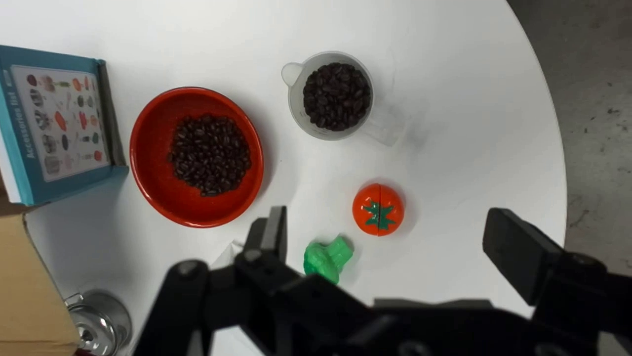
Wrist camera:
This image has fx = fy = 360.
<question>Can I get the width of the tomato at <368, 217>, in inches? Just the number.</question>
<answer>2</answer>
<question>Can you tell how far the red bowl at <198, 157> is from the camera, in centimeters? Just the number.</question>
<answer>46</answer>
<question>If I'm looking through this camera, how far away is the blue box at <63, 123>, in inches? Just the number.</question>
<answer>15</answer>
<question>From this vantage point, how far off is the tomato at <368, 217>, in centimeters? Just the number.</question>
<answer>40</answer>
